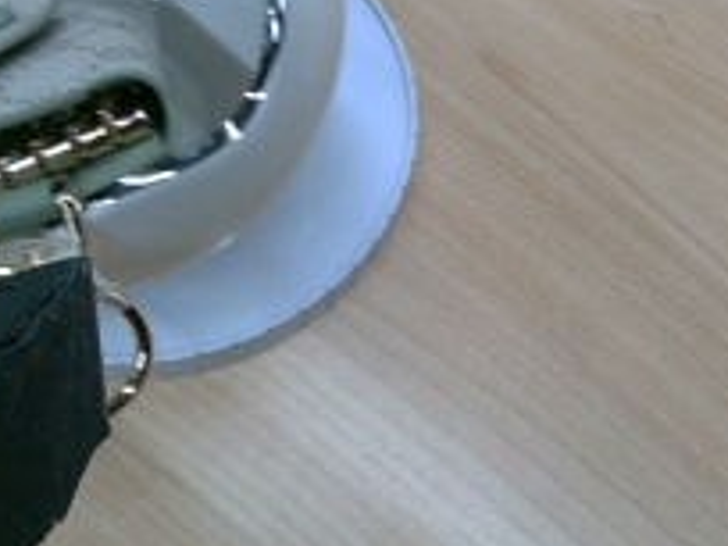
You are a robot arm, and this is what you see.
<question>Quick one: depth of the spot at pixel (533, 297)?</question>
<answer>The depth is 9.4 in.</answer>
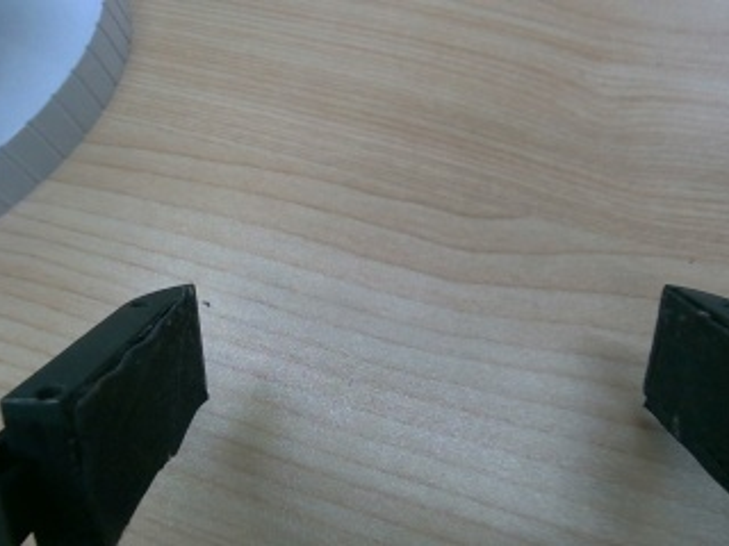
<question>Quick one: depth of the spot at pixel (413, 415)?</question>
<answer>The depth is 4.1 in.</answer>
